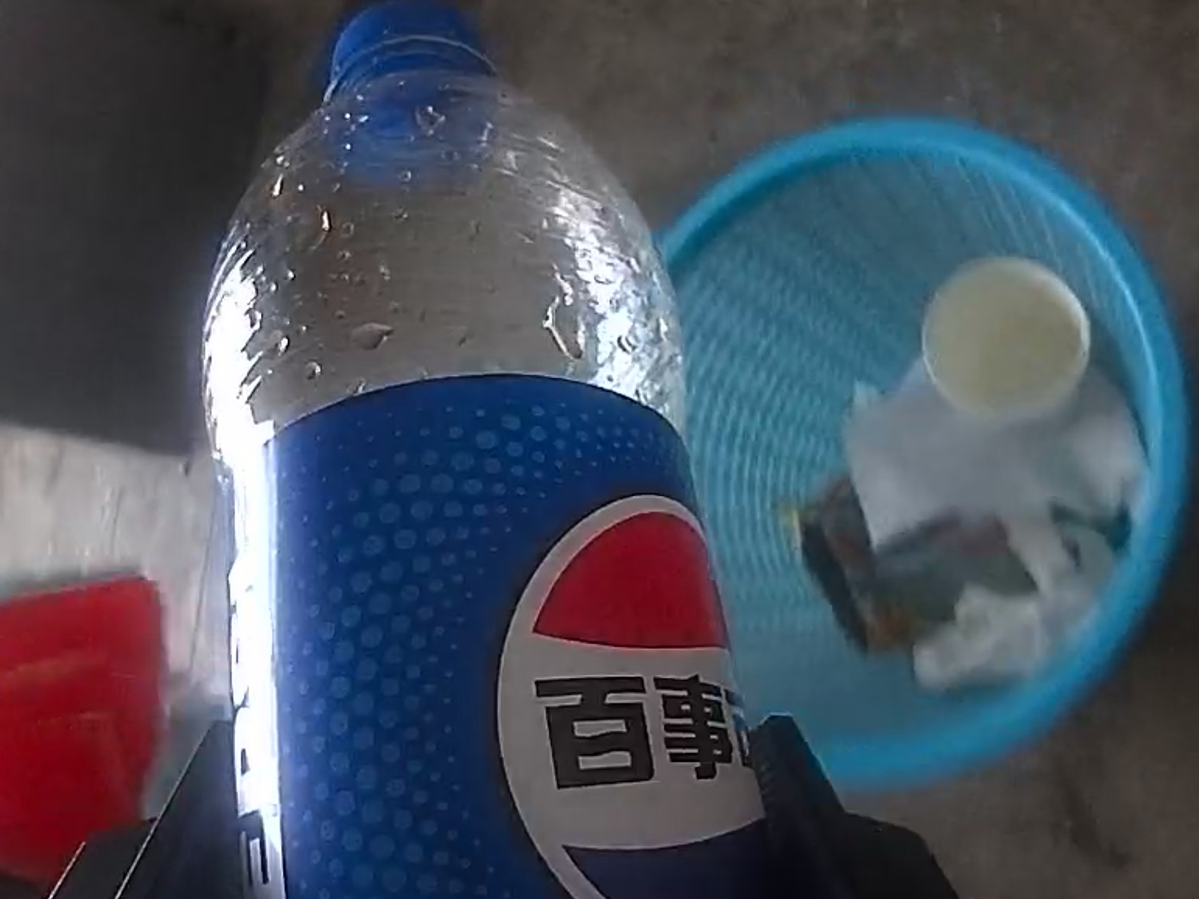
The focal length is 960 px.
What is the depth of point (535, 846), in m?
0.08
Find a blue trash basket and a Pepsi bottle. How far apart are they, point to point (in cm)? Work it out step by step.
Blue trash basket: pixel (807, 268), depth ≈ 42.4 cm
Pepsi bottle: pixel (409, 366), depth ≈ 10.2 cm
Offset across the image ≈ 17.8 cm
Depth offset = 42.4 - 10.2 = 32.2 cm
Total distance = √(offset across the image² + depth offset²) = √(17.8² + 32.2²) = 36.8 cm
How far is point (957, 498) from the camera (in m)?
0.41
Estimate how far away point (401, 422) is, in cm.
9.8
